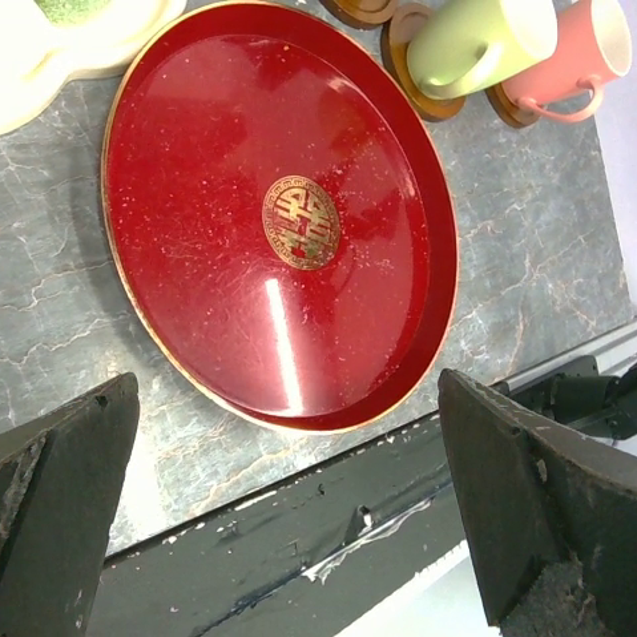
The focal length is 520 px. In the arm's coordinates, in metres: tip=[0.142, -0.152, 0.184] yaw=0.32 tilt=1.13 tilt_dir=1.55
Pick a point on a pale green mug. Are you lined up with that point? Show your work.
Pale green mug: pixel (474, 43)
Going straight down, the gripper lands at: (105, 394)
Gap right in the image ≈ 0.243 m
Gap up in the image ≈ 0.271 m
Image right, in the arm's axes = (cos(yaw), sin(yaw)) = (cos(0.32), sin(0.32)) = (0.949, 0.315)
Image up, in the arm's axes = (-sin(yaw), cos(yaw)) = (-0.315, 0.949)
Move = gap right × image right + gap up × image up = 0.243 × (0.949, 0.315) + 0.271 × (-0.315, 0.949) = (0.145, 0.334) m
Target = tip + move = (0.142, -0.152) + (0.145, 0.334) = (0.287, 0.182) m
Length of the move = √(0.145² + 0.334²) = 0.364 m
Lined up (within 0.02 m)? 0.364 ≥ 0.02, so no
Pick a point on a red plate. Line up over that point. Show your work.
Red plate: pixel (278, 202)
Going straight down, the gripper lands at: (105, 394)
Gap right in the image ≈ 0.114 m
Gap up in the image ≈ 0.136 m
Image right, in the arm's axes = (cos(yaw), sin(yaw)) = (cos(0.32), sin(0.32)) = (0.949, 0.315)
Image up, in the arm's axes = (-sin(yaw), cos(yaw)) = (-0.315, 0.949)
Move = gap right × image right + gap up × image up = 0.114 × (0.949, 0.315) + 0.136 × (-0.315, 0.949) = (0.065, 0.165) m
Target = tip + move = (0.142, -0.152) + (0.065, 0.165) = (0.207, 0.013) m
Length of the move = √(0.065² + 0.165²) = 0.177 m
Lined up before moving (within 0.02 m)? 0.177 ≥ 0.02, so no
